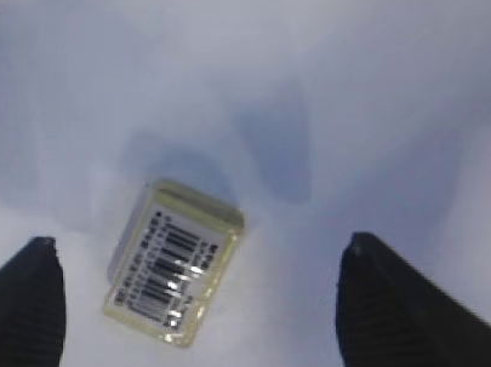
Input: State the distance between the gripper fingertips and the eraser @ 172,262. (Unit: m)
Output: 0.010 metres
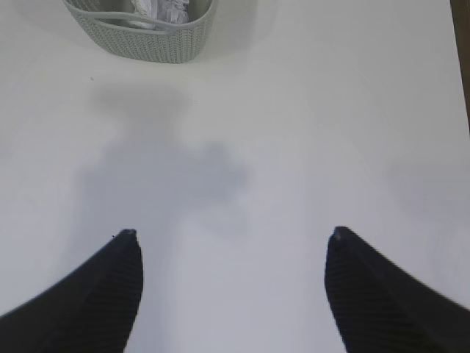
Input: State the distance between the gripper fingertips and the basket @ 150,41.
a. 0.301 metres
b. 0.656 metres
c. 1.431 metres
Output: a. 0.301 metres
